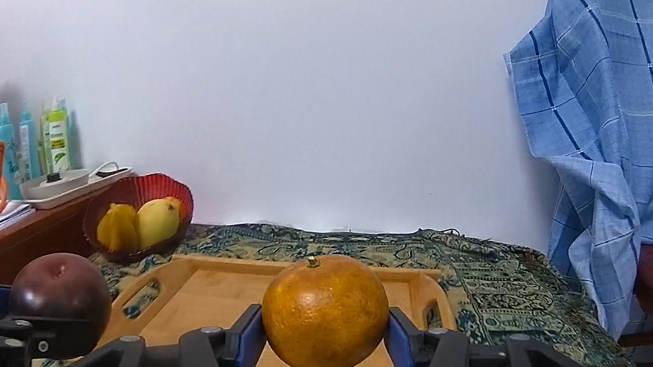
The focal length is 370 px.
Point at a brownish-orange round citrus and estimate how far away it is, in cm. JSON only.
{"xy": [325, 308], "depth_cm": 12.0}
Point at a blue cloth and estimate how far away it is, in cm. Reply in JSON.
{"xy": [619, 83], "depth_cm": 50.4}
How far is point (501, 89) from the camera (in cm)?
67.2
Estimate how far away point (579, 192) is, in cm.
62.8
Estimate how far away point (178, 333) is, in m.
0.374
